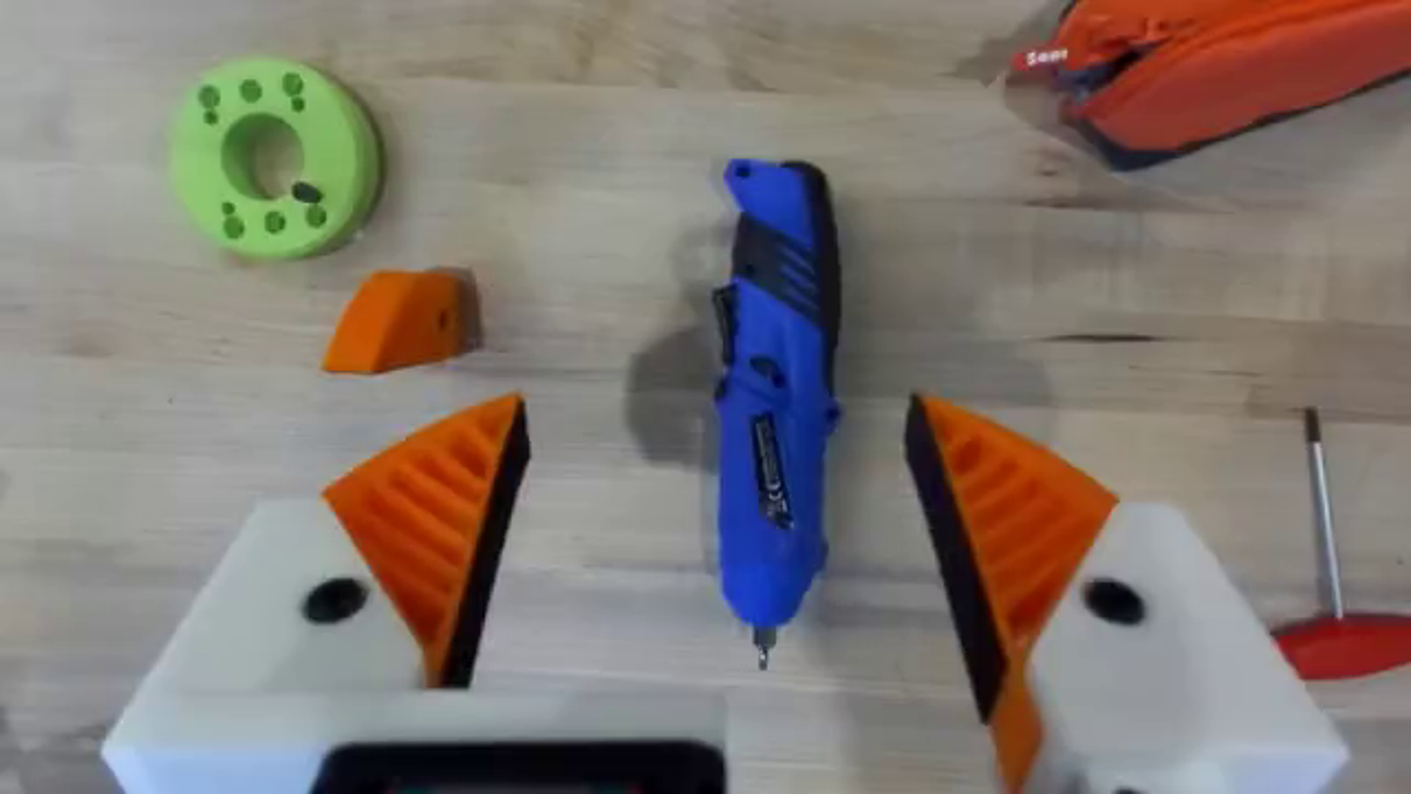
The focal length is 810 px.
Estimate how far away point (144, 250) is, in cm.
38.1
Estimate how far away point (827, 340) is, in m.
0.34
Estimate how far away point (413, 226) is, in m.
0.38
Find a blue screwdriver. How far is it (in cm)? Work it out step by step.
Pixel: (777, 301)
Endpoints: (776, 164), (776, 631)
Apparent size = 631 - 164 = 467 px
True size ≈ 20.1 cm
Depth = focal length · true size / apparent size = 810 · 20.1 / 467 = 34.9 cm
